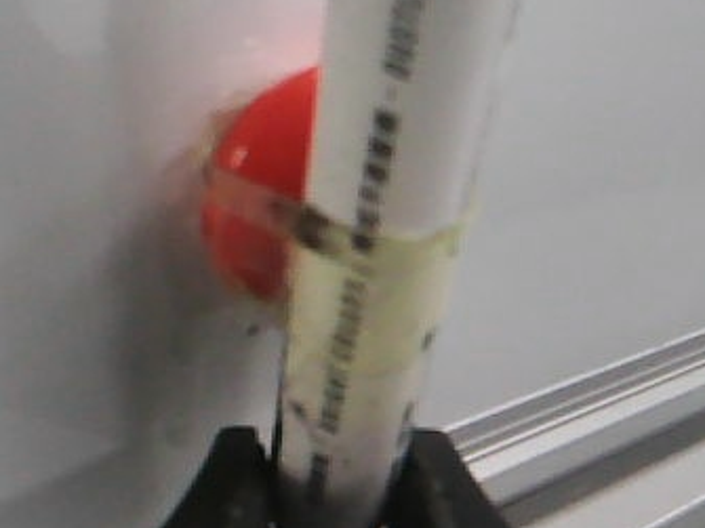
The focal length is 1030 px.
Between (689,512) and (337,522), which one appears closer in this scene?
(337,522)

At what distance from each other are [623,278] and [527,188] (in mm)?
41

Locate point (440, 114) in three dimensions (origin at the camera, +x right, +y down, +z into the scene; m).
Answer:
(0.007, -0.011, 0.077)

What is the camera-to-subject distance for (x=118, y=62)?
0.090m

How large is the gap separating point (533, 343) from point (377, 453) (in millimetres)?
71

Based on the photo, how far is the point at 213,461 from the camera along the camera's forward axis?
0.103 metres

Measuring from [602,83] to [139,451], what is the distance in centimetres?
7.6

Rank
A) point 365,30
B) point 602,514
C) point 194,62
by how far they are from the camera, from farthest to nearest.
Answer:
point 602,514 → point 194,62 → point 365,30

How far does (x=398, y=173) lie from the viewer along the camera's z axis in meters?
0.080

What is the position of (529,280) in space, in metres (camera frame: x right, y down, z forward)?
(0.027, 0.002, 0.157)

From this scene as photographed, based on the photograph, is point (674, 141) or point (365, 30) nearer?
point (365, 30)

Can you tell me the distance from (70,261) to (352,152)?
35 mm

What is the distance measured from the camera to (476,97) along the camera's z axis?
0.078m

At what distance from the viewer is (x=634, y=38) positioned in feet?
0.449

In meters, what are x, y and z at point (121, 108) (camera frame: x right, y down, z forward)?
(-0.021, -0.014, 0.093)

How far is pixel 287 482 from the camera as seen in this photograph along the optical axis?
10.6 cm

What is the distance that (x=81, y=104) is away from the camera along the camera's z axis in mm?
91

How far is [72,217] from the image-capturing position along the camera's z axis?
3.82 inches

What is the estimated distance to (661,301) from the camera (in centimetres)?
18.9

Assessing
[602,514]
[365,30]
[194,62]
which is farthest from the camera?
[602,514]

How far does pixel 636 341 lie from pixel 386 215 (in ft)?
0.397

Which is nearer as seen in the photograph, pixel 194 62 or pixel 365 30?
pixel 365 30

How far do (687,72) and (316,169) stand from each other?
85 millimetres
